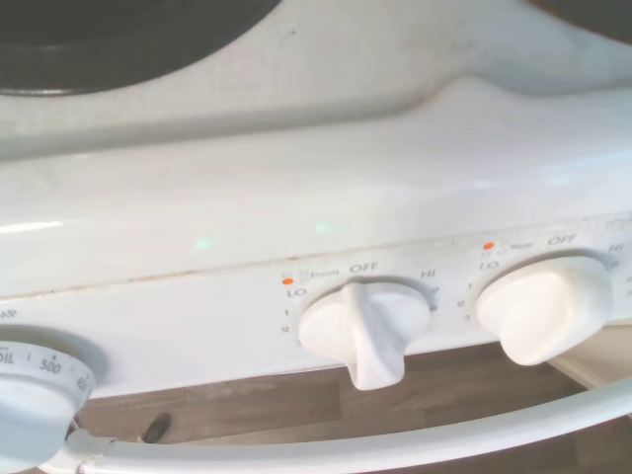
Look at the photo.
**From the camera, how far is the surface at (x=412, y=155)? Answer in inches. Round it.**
Its depth is about 7 in.

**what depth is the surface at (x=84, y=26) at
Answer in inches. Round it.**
About 7 in from the camera.

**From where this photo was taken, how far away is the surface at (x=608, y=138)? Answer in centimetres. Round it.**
18 cm from the camera.

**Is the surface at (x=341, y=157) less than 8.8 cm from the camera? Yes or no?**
no

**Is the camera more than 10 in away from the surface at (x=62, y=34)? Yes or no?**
no

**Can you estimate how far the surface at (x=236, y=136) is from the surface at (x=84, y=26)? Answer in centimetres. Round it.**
Roughly 6 cm in a straight line.

